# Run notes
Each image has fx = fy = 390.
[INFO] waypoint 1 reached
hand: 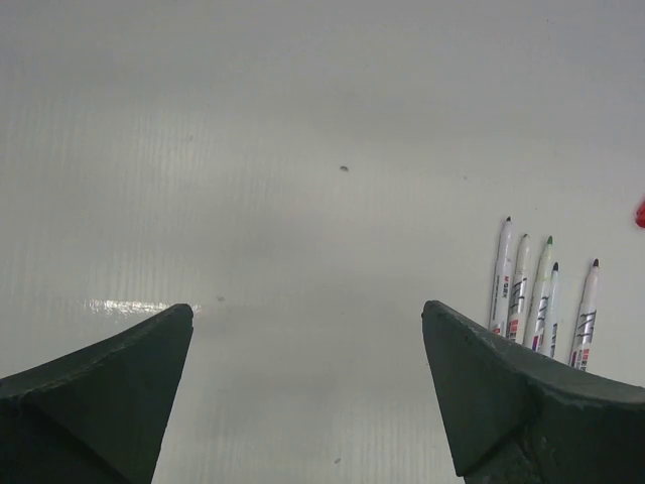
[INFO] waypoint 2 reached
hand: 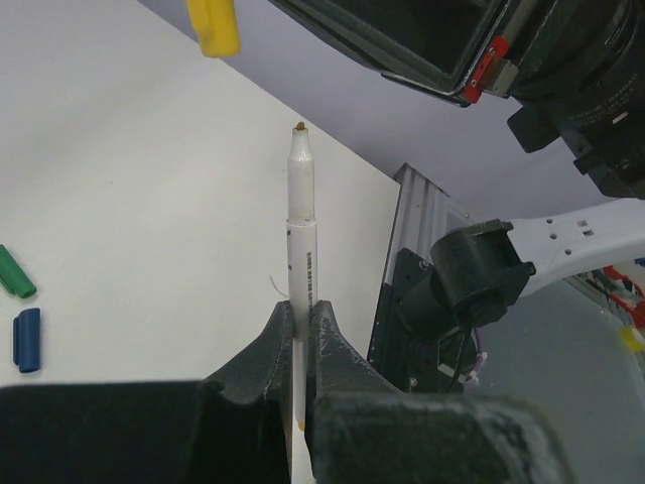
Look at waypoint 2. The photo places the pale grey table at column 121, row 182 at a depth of 36.5 centimeters.
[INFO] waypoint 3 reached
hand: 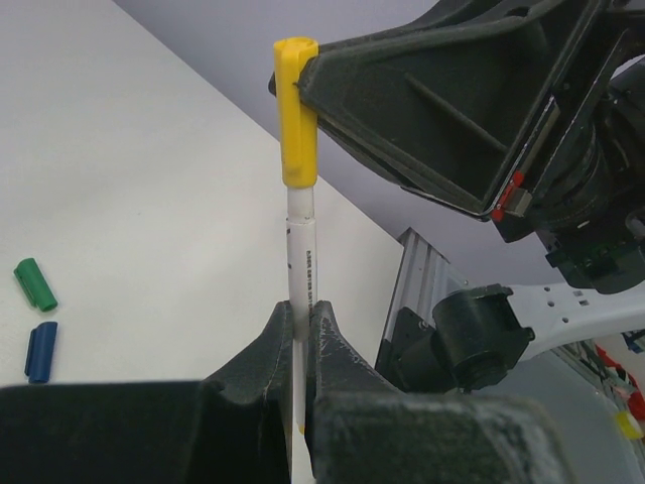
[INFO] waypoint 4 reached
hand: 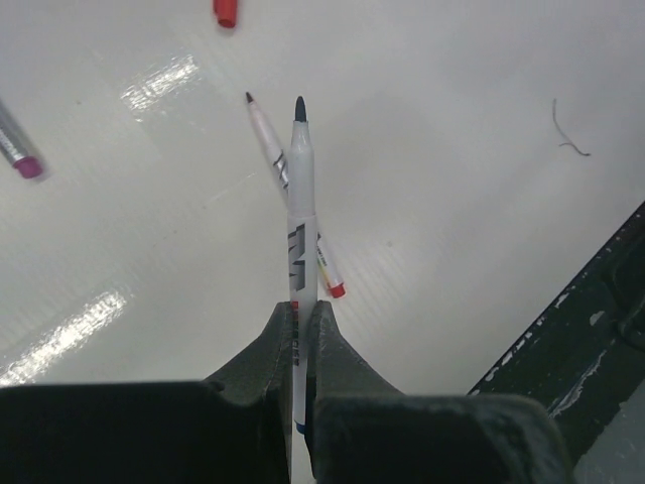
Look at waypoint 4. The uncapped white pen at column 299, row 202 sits 12.6 centimeters from the camera.
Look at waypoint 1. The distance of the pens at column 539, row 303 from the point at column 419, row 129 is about 14.7 centimeters.
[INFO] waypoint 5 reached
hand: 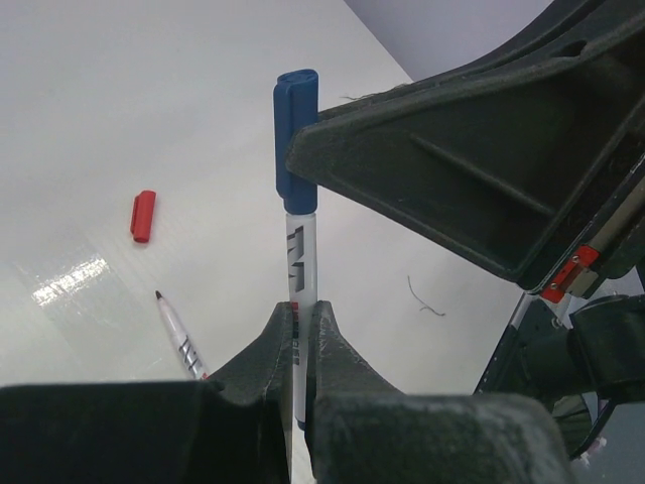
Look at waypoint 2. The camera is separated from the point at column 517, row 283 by 34.6 centimeters.
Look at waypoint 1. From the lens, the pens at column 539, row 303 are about 27.0 centimeters away.
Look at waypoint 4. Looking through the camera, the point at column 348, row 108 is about 25.5 centimeters away.
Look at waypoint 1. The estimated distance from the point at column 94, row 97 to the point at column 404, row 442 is 28.3 centimeters.
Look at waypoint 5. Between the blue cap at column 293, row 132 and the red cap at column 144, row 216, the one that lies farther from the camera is the red cap.
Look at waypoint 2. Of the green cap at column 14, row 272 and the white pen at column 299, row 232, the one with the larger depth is the green cap.
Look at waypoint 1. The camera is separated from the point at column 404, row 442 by 24.3 centimeters.
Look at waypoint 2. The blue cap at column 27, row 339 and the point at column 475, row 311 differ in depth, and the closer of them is the blue cap at column 27, row 339.
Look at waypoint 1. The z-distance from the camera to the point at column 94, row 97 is 23.3 centimeters.
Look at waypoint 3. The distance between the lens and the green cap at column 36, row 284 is 28.0 centimeters.
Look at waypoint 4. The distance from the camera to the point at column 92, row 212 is 20.7 centimeters.
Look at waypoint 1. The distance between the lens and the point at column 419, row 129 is 27.6 centimeters.
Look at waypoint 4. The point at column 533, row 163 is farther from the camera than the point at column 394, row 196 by 4.1 centimeters.
